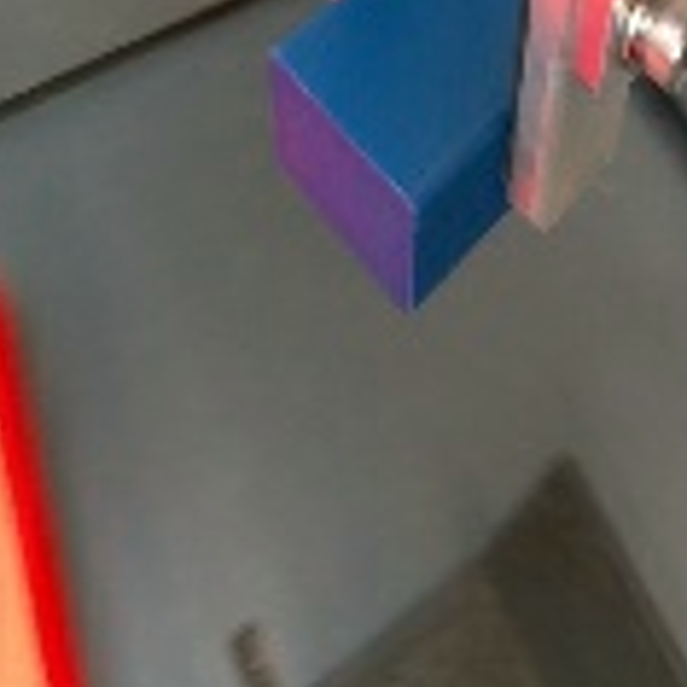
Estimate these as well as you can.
Input: Give the pixel coordinates of the blue bar.
Output: 468,66
